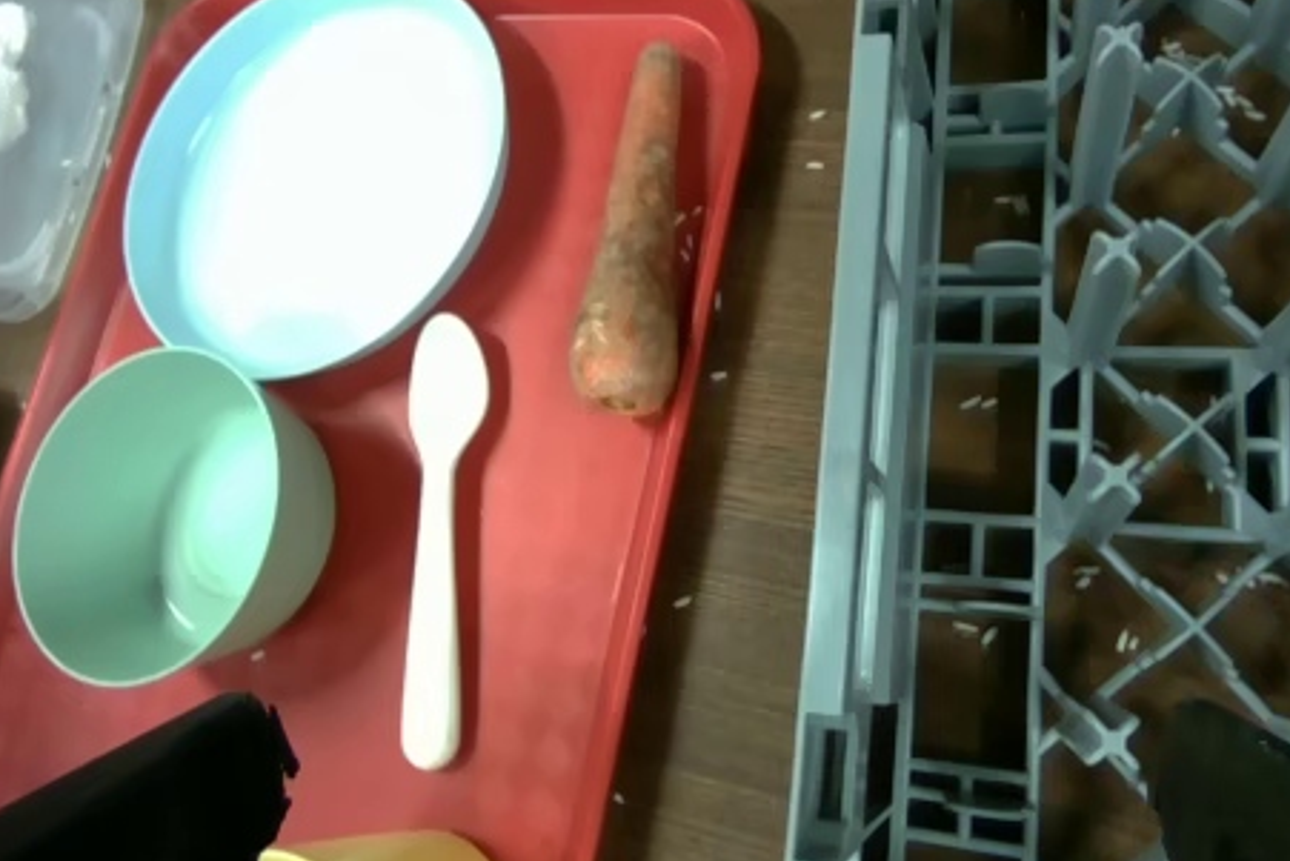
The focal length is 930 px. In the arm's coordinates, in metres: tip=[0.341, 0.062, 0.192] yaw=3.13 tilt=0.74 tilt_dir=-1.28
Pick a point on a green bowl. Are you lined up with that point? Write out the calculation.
Green bowl: pixel (181, 490)
Spot straight below the gripper: (844, 699)
Gap right in the picture ≈ -0.279 m
Gap up in the picture ≈ 0.070 m
Picture right, in the arm's axes = (cos(yaw), sin(yaw)) = (cos(3.13), sin(3.13)) = (-1.000, 0.012)
Picture up, in the arm's axes = (-sin(yaw), cos(yaw)) = (-0.012, -1.000)
Move = gap right × picture right + gap up × picture up = -0.279 × (-1.000, 0.012) + 0.070 × (-0.012, -1.000) = (0.278, -0.073) m
New position = tip + move = (0.341, 0.062) + (0.278, -0.073) = (0.619, -0.011) m
Distance to move = √(0.278² + (-0.073)²) = 0.287 m
Lined up (within 0.02 m)? 0.287 ≥ 0.02, so no
